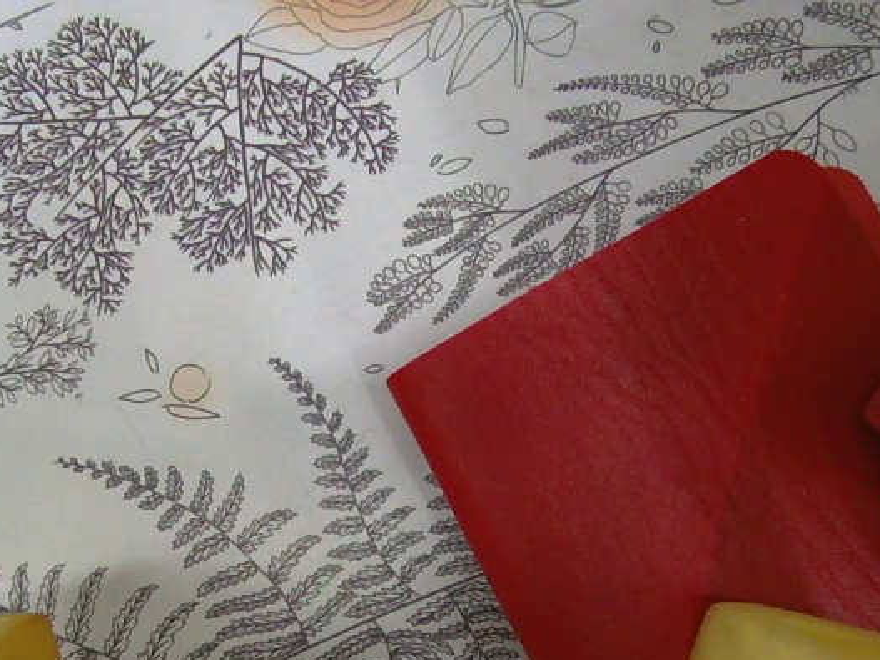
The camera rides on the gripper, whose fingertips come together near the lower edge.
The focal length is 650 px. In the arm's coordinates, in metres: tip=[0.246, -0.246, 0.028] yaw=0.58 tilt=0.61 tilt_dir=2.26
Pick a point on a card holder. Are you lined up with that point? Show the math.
Card holder: at (663, 451)
Spot straight below the gripper: (387, 620)
Gap right in the picture ~ 0.043 m
Gap up in the picture ~ 0.027 m
Picture right, in the arm's axes = (cos(yaw), sin(yaw)) = (cos(0.58), sin(0.58)) = (0.836, 0.548)
Picture up, in the arm's axes = (-sin(yaw), cos(yaw)) = (-0.548, 0.836)
Move = gap right * picture right + gap up * picture up = 0.043 * (0.836, 0.548) + 0.027 * (-0.548, 0.836) = (0.021, 0.046) m
Goal = tip + move = (0.246, -0.246) + (0.021, 0.046) = (0.267, -0.200) m
Distance to move = sqrt(0.021**2 + 0.046**2) = 0.051 m
Lined up (within 0.02 m)? 0.051 >= 0.02, so no
